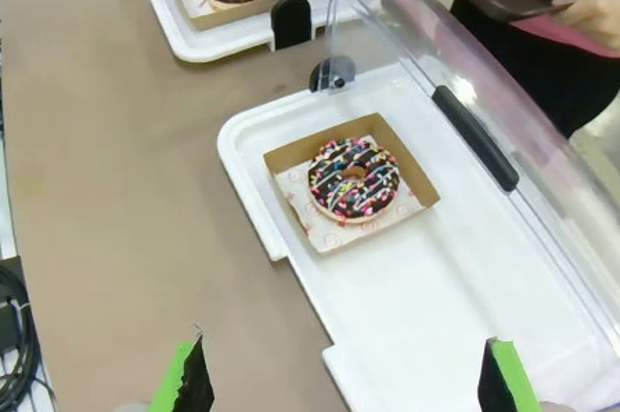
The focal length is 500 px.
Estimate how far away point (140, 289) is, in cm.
47.3
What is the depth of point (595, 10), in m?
0.41
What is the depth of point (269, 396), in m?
0.43
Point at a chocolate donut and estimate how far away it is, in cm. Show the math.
Location: (353, 174)
Opposite edges: (307, 180), (399, 180)
Apparent span = 399 − 307 = 92 px
Physical span ≈ 9.2 cm
Distance from the camera = focal length × physical span / apparent span = 500 × 9.2 / 92 = 50.0 cm
